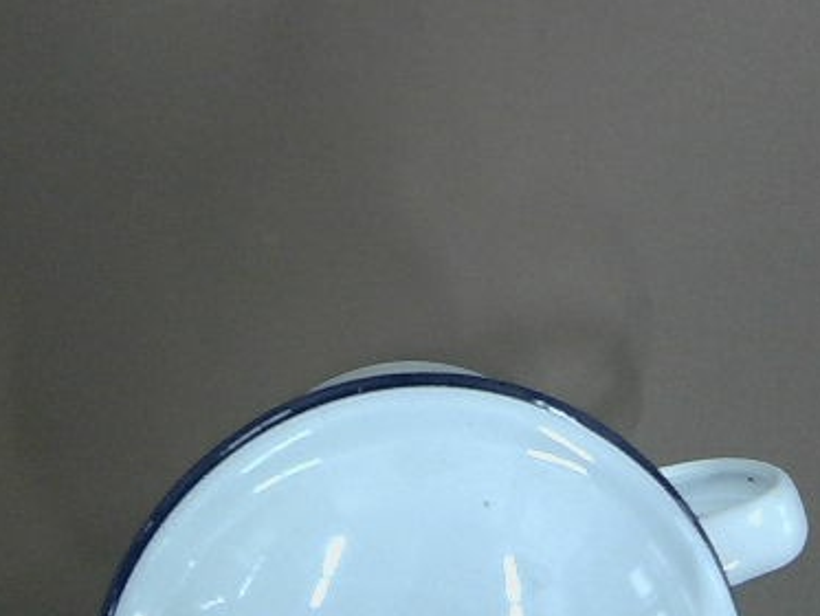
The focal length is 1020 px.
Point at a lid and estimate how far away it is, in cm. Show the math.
Position in the image: (434, 564)
Endpoints: (126, 565), (715, 565)
Size in the image = 715 - 126 = 589 px
Real size ≈ 9.7 cm
Depth = focal length × real size / size in the image = 1020 × 9.7 / 589 = 16.8 cm
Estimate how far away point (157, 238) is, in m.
0.268
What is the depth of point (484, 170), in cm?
27.4
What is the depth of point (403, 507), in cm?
17.0
